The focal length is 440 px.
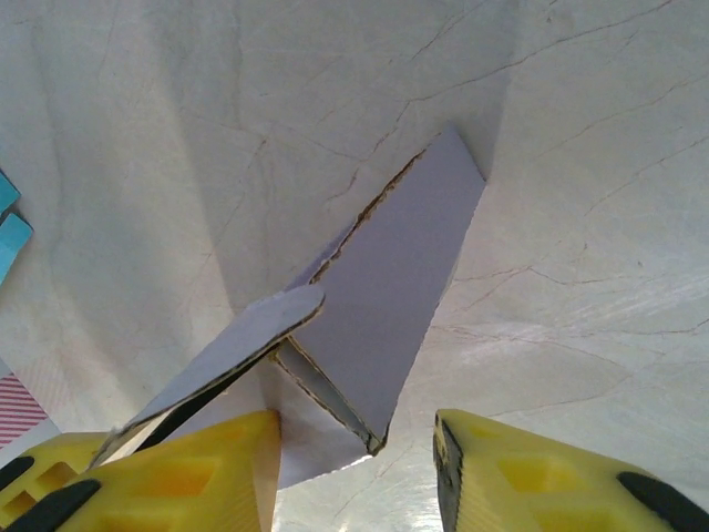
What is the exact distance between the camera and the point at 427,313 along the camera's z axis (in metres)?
0.11

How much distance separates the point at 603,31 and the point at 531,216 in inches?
2.65

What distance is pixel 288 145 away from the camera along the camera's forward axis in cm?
21.9

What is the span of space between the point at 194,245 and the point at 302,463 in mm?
225

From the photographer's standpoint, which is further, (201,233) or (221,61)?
(201,233)

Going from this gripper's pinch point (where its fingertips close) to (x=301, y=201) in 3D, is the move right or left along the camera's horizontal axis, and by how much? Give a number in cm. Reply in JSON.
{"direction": "left", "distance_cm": 2.7}

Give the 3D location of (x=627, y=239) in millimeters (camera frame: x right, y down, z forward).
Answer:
(105, -10, 163)

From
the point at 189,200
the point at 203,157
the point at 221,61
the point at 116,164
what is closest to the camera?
the point at 221,61

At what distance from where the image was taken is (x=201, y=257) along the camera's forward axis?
29.2cm

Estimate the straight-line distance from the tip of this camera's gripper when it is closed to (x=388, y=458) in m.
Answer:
0.22

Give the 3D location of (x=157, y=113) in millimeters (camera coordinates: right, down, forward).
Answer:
(-112, -90, 254)

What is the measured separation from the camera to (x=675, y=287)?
161mm

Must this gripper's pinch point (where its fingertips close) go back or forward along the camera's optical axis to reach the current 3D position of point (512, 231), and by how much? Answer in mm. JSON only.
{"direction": "forward", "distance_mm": 90}

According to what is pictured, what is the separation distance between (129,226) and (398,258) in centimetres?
27.3

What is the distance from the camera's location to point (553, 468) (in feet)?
0.23

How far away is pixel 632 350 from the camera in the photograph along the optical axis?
0.18 metres

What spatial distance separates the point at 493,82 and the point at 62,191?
1.098ft

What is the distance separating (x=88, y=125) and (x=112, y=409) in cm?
33.8

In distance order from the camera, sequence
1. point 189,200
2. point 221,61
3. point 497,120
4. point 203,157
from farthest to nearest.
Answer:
1. point 189,200
2. point 203,157
3. point 221,61
4. point 497,120

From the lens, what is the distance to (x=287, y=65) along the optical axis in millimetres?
200

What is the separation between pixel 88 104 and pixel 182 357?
20.1 cm

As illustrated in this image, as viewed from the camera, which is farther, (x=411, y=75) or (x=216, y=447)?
(x=411, y=75)

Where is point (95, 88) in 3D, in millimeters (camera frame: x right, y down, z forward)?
(-159, -113, 271)

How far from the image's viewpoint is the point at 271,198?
240 millimetres

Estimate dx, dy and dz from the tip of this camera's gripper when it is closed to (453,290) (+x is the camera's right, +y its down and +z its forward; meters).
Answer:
(0.049, -0.024, 0.116)

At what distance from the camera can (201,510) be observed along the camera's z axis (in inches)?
2.23
